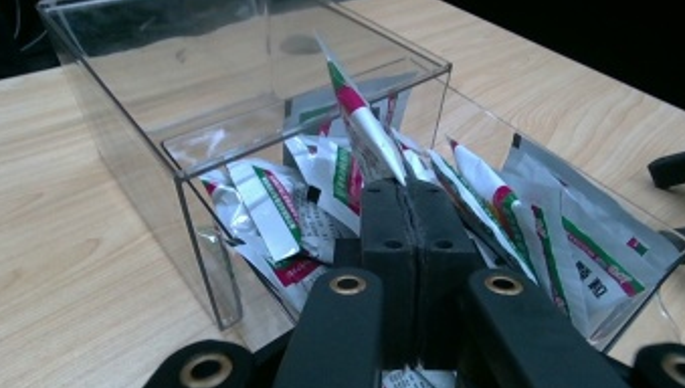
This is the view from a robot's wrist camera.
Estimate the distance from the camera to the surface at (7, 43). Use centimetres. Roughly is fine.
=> 130 cm.
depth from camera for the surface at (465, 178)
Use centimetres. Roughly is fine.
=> 20 cm.
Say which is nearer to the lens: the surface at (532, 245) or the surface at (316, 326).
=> The surface at (316, 326).
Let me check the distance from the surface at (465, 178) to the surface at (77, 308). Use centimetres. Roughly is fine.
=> 22 cm.
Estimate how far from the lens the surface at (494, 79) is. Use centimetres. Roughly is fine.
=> 46 cm.
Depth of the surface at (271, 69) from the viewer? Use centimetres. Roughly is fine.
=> 38 cm.
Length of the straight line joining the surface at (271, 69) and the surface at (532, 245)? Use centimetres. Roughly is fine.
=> 28 cm.
